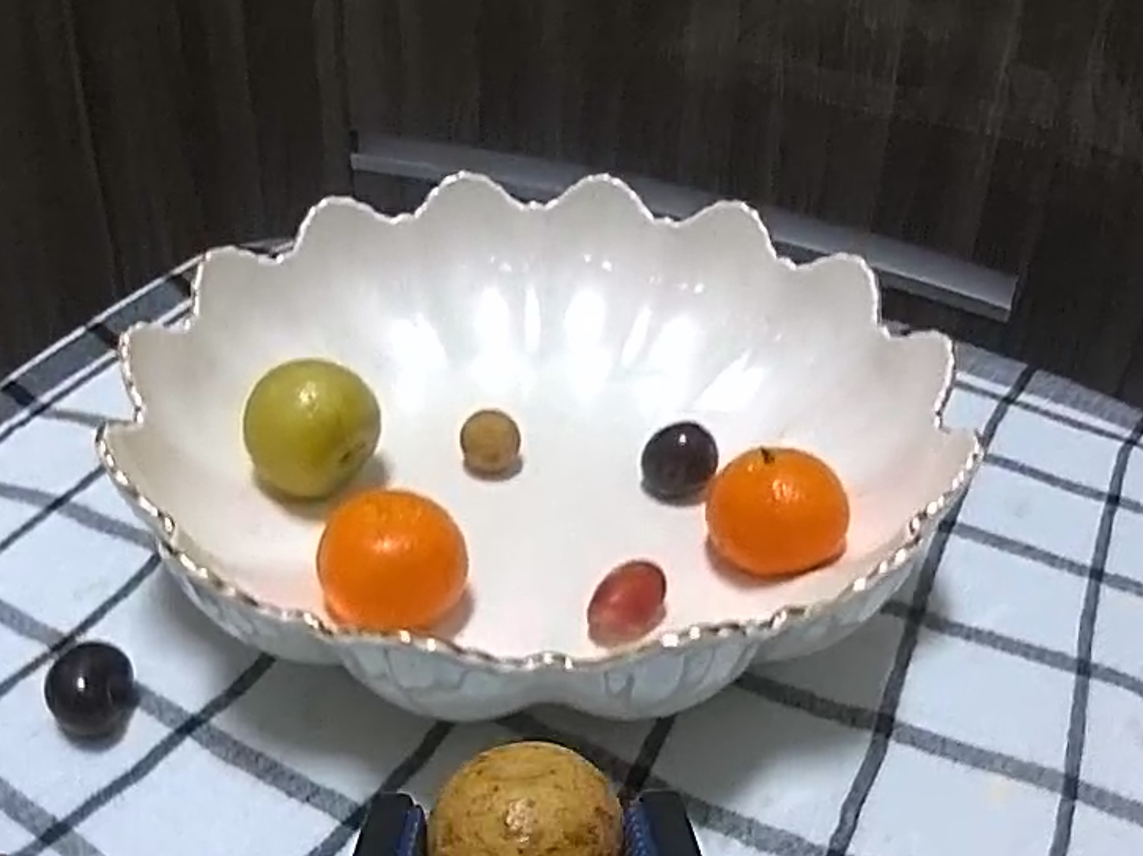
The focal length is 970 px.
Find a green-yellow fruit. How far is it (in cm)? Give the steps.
Pixel: (310, 425)
Opposite edges: (310, 357), (310, 507)
Apparent size = 507 - 357 = 150 px
Actual size ≈ 5.1 cm
Depth = focal length * actual size / apparent size = 970 * 5.1 / 150 = 33.0 cm
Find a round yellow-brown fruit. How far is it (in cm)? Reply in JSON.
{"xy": [523, 839], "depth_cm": 11.4}
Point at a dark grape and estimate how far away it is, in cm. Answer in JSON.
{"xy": [680, 461], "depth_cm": 33.4}
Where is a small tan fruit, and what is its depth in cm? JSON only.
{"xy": [491, 441], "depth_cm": 34.4}
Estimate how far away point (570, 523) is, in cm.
33.6
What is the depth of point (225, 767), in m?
0.266
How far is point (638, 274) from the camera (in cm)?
40.9
